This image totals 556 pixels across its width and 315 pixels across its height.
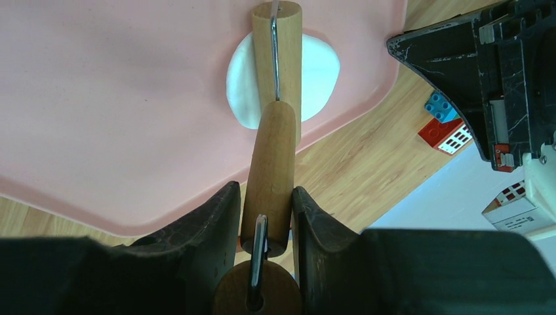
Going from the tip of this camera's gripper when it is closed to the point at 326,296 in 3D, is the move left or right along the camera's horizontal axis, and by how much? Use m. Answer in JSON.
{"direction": "right", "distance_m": 0.017}

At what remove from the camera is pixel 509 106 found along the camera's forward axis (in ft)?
0.525

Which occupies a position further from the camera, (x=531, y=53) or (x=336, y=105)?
(x=336, y=105)

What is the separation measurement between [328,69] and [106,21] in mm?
151

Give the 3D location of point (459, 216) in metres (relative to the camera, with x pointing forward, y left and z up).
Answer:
(0.578, -0.383, -0.125)

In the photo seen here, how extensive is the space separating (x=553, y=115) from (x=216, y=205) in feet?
0.636

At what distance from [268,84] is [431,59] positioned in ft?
0.424

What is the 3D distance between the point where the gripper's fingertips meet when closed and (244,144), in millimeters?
121

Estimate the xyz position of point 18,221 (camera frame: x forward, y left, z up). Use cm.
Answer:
(21.9, 20.2, -5.1)

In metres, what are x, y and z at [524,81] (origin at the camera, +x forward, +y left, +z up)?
(0.149, -0.134, 0.040)

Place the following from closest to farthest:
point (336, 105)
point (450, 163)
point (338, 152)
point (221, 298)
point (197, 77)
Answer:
point (221, 298) → point (197, 77) → point (336, 105) → point (338, 152) → point (450, 163)

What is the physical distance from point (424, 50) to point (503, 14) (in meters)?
0.056

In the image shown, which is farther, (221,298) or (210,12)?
(210,12)

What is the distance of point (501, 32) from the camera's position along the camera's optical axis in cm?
14.4

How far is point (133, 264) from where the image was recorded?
46mm

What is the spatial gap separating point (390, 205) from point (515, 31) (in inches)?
21.59

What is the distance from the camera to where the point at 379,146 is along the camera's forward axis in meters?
0.394

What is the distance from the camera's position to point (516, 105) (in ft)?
0.515

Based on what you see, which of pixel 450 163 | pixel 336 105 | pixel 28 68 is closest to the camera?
pixel 28 68

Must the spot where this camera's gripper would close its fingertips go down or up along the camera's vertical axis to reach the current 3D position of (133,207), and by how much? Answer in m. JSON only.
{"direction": "down", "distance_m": 0.030}

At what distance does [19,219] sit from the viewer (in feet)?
0.714

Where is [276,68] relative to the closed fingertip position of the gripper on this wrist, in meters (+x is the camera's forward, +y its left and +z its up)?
(0.020, -0.007, 0.071)

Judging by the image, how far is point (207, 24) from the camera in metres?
0.170

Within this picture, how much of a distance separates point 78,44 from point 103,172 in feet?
0.341

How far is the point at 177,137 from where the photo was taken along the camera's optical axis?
224mm

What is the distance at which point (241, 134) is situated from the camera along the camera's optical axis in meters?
0.253

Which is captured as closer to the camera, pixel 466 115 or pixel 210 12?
pixel 210 12
